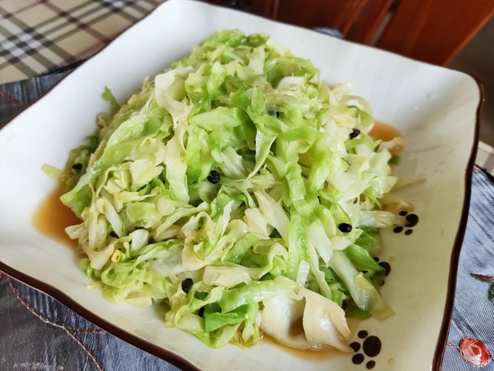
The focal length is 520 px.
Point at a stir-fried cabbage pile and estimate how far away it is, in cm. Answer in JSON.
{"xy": [237, 198], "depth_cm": 24.4}
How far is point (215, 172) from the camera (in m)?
0.25
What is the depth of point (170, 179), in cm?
24.1
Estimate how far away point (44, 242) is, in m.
0.25
